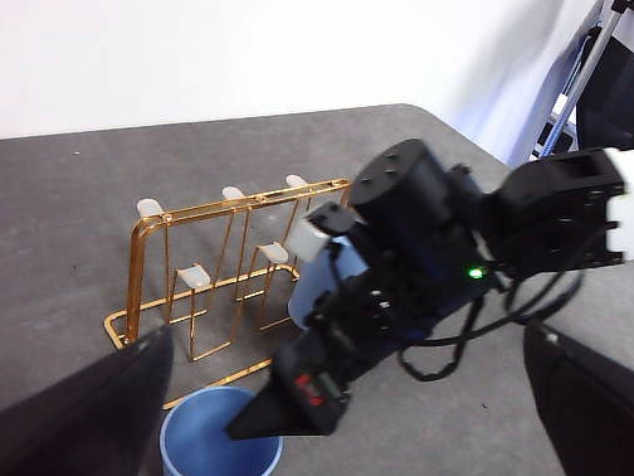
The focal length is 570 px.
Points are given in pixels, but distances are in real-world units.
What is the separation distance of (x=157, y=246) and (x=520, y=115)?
3.837 feet

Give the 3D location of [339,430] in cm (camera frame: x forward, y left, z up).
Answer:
(55.7, -2.2, -18.6)

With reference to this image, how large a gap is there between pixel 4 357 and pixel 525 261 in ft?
1.528

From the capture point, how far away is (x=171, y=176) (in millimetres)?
824

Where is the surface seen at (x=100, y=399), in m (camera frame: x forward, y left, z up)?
(0.100, 0.037, -0.027)

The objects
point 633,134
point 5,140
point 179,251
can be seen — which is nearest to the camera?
point 179,251

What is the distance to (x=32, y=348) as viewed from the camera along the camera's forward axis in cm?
55.7

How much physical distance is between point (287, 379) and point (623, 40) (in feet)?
3.837

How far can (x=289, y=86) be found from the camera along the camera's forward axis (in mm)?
1033

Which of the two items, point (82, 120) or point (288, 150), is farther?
point (288, 150)

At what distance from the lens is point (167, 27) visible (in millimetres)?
837

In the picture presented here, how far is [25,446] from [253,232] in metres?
0.684

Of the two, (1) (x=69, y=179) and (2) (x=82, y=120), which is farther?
(2) (x=82, y=120)

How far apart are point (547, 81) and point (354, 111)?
2.252 ft

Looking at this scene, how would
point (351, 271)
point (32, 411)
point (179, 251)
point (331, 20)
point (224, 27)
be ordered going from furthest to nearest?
point (331, 20) → point (224, 27) → point (179, 251) → point (351, 271) → point (32, 411)

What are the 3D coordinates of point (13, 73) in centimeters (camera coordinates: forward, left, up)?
(76.3, 39.2, 21.3)

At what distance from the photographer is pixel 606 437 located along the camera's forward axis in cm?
9.7

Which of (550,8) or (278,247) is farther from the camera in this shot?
(550,8)

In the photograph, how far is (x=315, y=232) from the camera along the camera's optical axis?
0.401 metres

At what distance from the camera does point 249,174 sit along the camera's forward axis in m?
0.875

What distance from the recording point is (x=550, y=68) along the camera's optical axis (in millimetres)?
1475

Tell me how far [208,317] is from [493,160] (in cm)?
70.9

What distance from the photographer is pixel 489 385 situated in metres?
0.644
